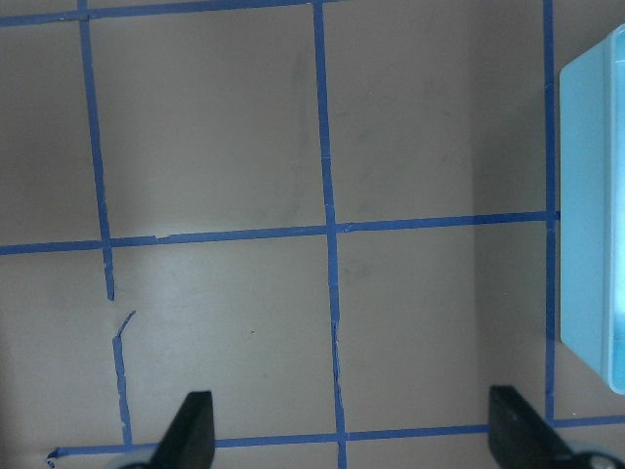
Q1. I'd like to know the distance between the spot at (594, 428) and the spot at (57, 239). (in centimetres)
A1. 64.5 cm

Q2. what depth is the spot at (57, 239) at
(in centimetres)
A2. 49.4 cm

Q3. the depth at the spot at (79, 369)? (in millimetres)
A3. 511 mm

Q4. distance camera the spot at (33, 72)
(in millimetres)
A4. 473 mm

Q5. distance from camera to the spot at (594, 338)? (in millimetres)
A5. 430 mm

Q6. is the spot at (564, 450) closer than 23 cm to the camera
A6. Yes

